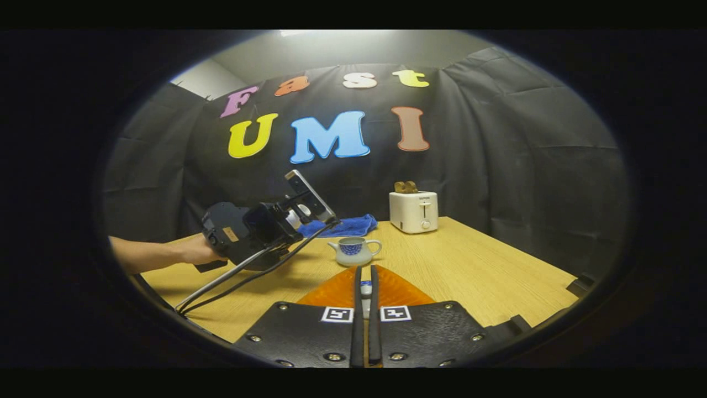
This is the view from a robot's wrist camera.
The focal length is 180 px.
Would you say the point at column 416, row 148 lies more than 32 cm from where the camera is? -> yep
Guess how far the point at column 285, row 112 is from the lens. Answer in cm. Answer in a sentence. -> It's 74.3 cm away.
Which is at a greater distance from the camera, the point at column 471, row 139 or the point at column 250, row 192? Answer in a sentence. -> The farther one is the point at column 250, row 192.
How far from the camera would you say the point at column 290, row 304 is in cm? Tell me briefly. -> 7.7 cm from the camera.
At what distance from the camera does the point at column 247, row 290 appear in cm? Tell me briefly. -> Roughly 25.4 cm from the viewpoint.
